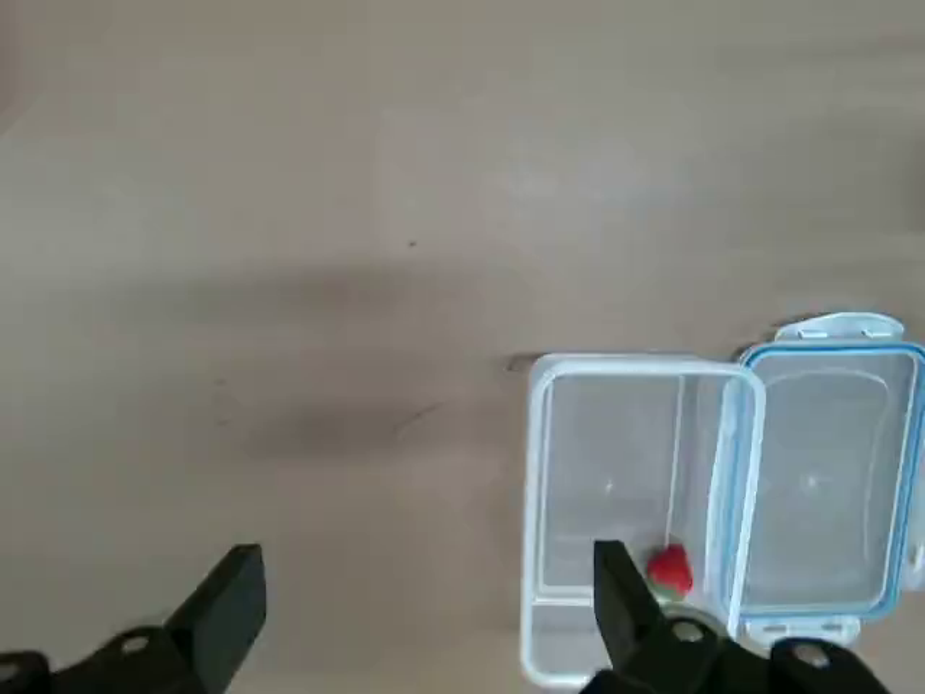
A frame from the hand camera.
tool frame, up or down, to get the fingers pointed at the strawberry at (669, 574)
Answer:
The gripper should go down.
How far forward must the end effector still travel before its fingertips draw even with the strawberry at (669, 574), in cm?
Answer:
Around 21.3 centimetres forward.
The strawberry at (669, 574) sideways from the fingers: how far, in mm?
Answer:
I'd say 149 millimetres right.
